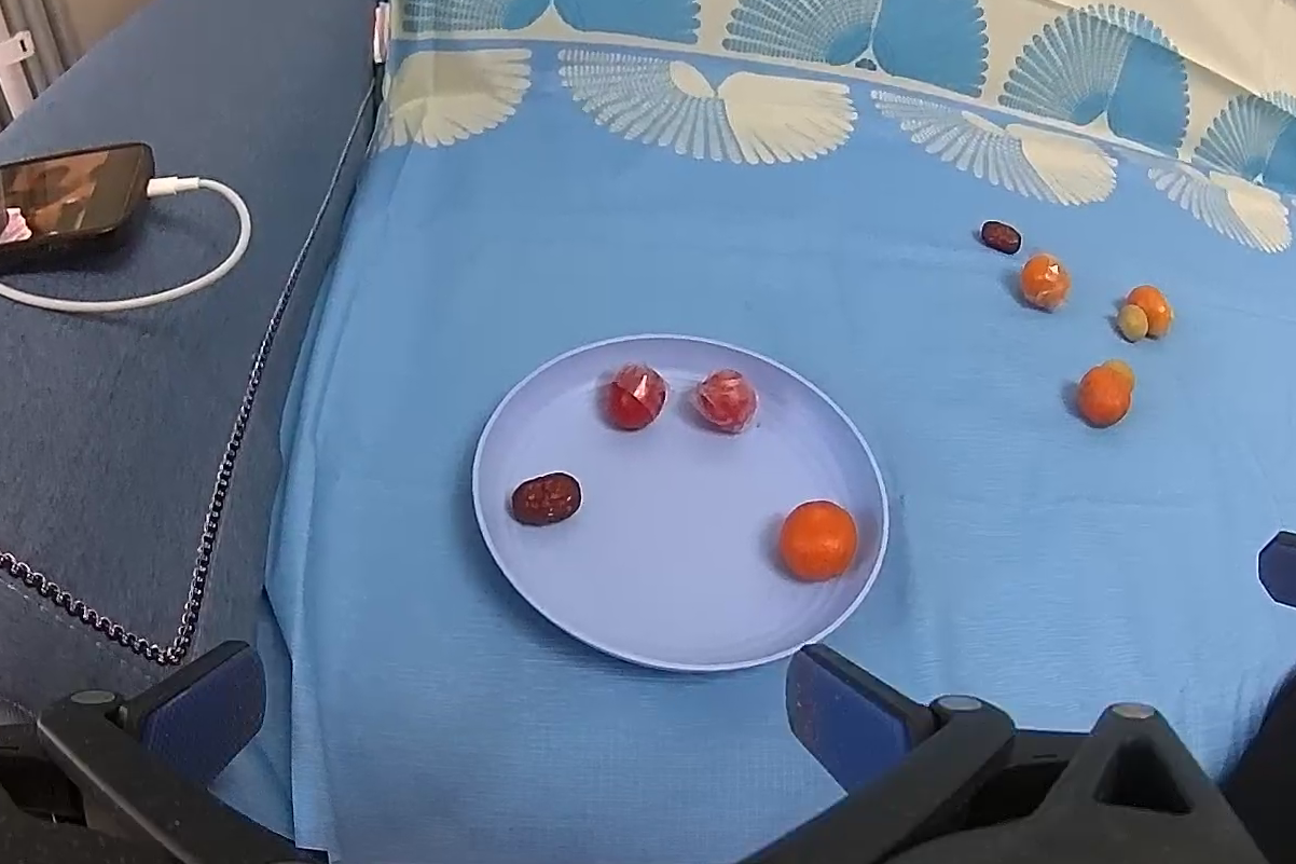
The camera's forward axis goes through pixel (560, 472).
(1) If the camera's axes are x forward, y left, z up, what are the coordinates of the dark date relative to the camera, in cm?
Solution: (37.3, -0.6, -2.0)
